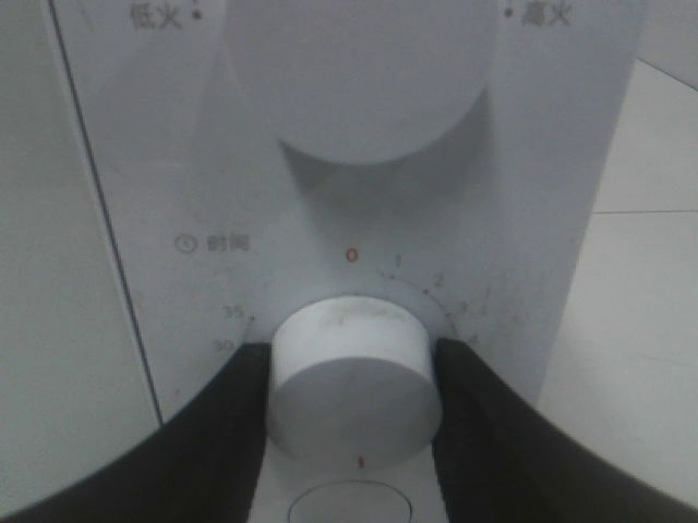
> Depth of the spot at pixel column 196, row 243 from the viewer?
Approx. 4.1 in.
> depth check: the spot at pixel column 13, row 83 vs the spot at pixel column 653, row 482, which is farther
The spot at pixel column 653, row 482.
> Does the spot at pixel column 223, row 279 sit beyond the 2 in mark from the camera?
Yes.
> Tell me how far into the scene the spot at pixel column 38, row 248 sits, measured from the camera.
Approx. 4.1 in.
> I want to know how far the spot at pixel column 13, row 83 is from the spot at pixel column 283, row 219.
Approx. 1.9 in.
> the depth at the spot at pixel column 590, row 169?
Approx. 4.0 in.
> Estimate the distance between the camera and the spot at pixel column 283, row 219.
Approx. 4.0 in.
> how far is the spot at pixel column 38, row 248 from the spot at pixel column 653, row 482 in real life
Approx. 9.1 in.
